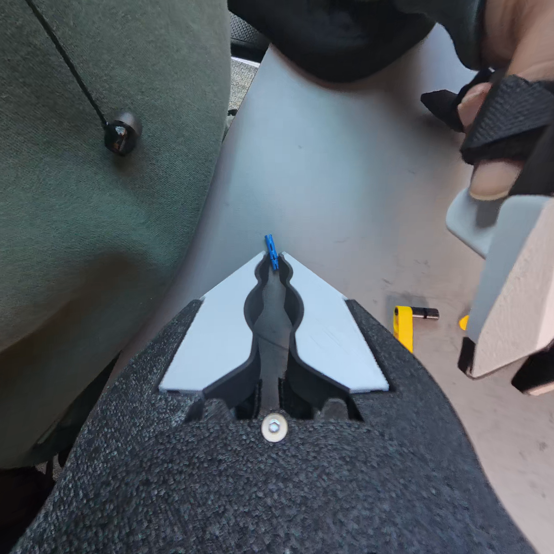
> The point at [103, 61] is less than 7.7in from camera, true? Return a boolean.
True
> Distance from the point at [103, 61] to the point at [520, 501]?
11.8in
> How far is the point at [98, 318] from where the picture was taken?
4.7in
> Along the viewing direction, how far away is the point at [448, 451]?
2.0in
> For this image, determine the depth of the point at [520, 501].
5.2in
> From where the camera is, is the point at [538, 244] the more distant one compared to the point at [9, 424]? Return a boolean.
False
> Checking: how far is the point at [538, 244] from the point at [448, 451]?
2.3in
